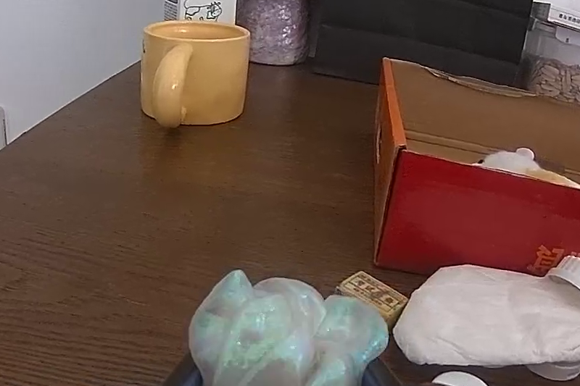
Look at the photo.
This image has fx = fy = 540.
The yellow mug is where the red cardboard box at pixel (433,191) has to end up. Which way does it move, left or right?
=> left
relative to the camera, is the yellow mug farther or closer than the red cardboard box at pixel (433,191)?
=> farther
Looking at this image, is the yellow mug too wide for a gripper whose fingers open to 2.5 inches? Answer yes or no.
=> yes
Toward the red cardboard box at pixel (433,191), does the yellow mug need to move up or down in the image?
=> down
